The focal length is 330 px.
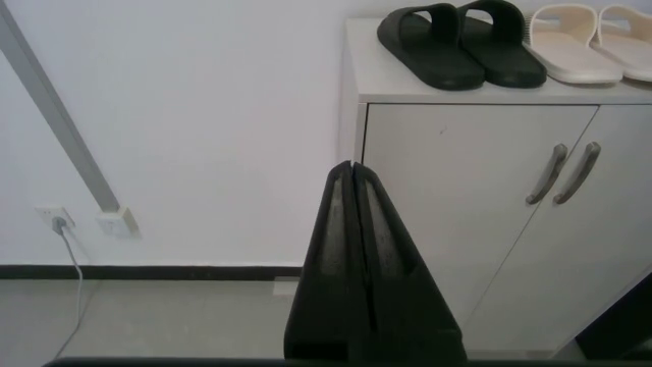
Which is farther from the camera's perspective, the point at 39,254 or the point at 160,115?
the point at 39,254

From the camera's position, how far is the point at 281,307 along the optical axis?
99.2 cm

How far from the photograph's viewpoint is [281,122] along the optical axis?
68.9cm

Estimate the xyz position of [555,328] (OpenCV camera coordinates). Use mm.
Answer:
(517, 310, 719)

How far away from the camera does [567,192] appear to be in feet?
1.41

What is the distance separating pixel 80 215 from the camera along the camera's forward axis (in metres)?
0.86

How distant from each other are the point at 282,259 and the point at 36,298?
2.454ft

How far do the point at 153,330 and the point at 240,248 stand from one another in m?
0.34

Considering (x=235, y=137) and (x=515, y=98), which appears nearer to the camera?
(x=515, y=98)

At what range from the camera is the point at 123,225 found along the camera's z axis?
0.85 metres

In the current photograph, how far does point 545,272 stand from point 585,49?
365 mm

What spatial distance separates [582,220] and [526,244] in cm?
8.2

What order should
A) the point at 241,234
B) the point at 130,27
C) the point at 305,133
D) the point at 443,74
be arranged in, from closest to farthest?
the point at 443,74
the point at 130,27
the point at 305,133
the point at 241,234

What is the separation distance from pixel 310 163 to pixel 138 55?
39.3 cm

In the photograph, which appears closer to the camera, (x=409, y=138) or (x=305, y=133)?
(x=409, y=138)

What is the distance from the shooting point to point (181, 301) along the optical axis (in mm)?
996

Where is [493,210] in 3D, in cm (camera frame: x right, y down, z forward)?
(24.0, 3.1, 46.0)

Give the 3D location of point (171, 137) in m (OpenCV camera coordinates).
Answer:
(-0.322, -0.110, 0.710)

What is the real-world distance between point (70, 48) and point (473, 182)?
0.71 m

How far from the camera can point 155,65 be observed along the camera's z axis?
2.001 feet

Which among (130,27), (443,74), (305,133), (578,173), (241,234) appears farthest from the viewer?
(241,234)

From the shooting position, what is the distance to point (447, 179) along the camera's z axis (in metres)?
0.42

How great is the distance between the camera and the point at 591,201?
1.486 feet
